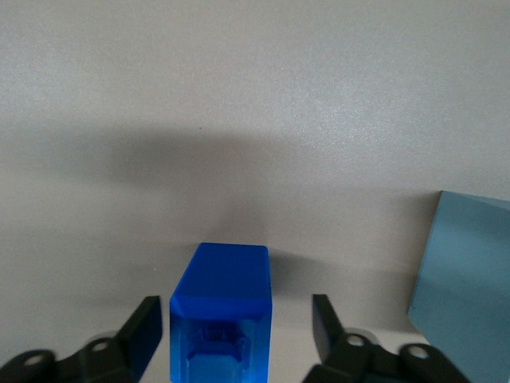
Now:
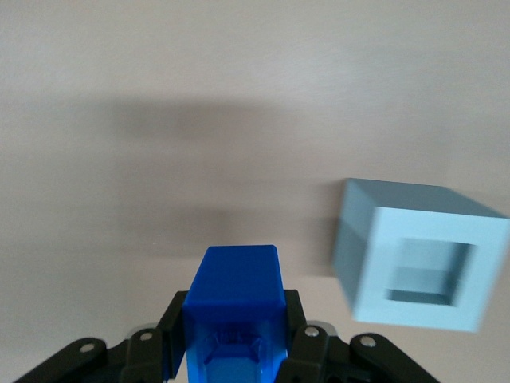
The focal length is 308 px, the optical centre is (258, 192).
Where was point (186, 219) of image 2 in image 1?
[207, 239]
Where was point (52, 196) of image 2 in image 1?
[13, 191]
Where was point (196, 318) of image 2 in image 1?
moved
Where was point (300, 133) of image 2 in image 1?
[385, 125]
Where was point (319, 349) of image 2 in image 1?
on the gripper
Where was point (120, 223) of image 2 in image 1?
[110, 237]
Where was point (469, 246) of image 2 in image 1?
out of view
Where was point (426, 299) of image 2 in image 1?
out of view
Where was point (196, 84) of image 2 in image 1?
[245, 41]
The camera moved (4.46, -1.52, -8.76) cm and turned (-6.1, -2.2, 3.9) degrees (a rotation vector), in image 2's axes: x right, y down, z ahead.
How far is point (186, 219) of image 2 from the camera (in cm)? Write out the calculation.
In image 1: (207, 239)
Lens distortion: small
With the camera's turn undone = (207, 239) rotated by (6.1, 2.2, -3.9) degrees = (222, 209)
Shift in x = 222 − 186 = 36 px
Pixels from centre = 222 − 258 = -36 px
Depth = (focal length × move right − pixels from centre × move ahead) ÷ shift = (308 × 4.46 − (-36) × (-8.76)) ÷ 36 = (1373.68 − 315.36) ÷ 36 = 1058.32 ÷ 36 = 29.4 cm
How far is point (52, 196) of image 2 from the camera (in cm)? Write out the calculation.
In image 1: (13, 191)
Lens distortion: small
With the camera's turn undone = (13, 191) rotated by (6.1, 2.2, -3.9) degrees = (30, 175)
Shift in x = 30 − 52 = -22 px
Pixels from centre = 30 − 258 = -228 px
Depth = (focal length × move right − pixels from centre × move ahead) ÷ shift = (308 × 4.46 − (-228) × (-8.76)) ÷ (-22) = (1373.68 − 1997.28) ÷ (-22) = -623.6 ÷ (-22) = 28.3 cm
